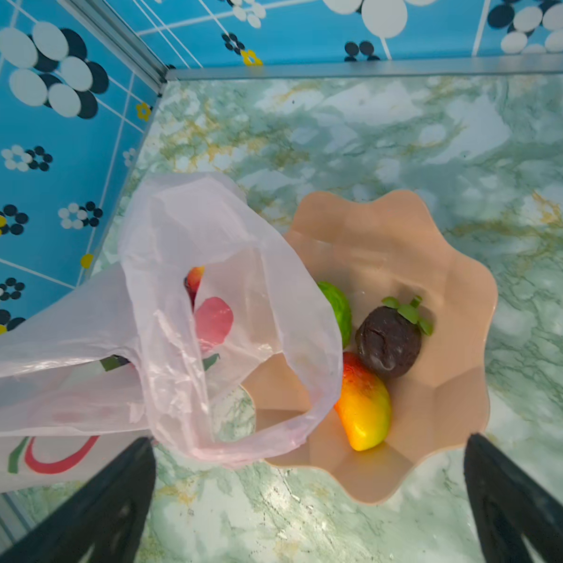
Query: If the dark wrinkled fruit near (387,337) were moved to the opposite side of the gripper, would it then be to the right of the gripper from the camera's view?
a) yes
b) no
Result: b) no
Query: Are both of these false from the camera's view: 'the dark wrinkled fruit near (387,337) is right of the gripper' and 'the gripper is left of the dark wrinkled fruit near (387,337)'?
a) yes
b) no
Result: b) no
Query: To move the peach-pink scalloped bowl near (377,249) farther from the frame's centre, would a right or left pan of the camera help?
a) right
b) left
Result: b) left
